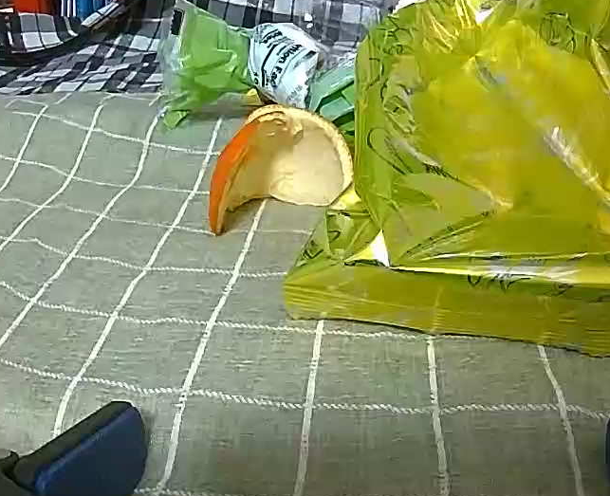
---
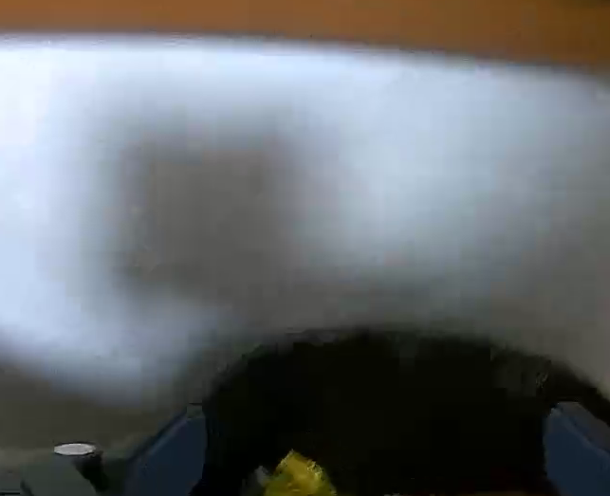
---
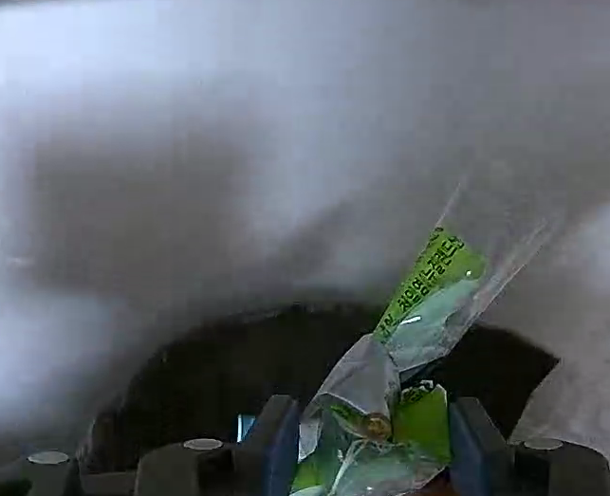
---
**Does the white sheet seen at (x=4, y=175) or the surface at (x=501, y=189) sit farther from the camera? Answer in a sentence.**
The farther one is the surface at (x=501, y=189).

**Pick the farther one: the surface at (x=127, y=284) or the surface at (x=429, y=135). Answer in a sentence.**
That would be the surface at (x=127, y=284).

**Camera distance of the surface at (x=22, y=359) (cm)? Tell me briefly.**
44.9 cm or so.

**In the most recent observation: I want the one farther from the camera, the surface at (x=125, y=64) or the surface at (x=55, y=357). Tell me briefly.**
Probably the surface at (x=55, y=357).

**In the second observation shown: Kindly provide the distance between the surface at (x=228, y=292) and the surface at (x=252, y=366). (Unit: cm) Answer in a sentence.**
My estimate is 4.0 cm.

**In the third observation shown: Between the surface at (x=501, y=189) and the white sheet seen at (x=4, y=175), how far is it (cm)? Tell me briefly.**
roughly 25.9 cm

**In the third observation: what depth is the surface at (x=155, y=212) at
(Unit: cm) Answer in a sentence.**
The camera is 35.0 cm from the surface at (x=155, y=212).

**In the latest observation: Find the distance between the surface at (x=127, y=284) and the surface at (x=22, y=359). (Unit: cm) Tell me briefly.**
Estimated: 11.5 cm.

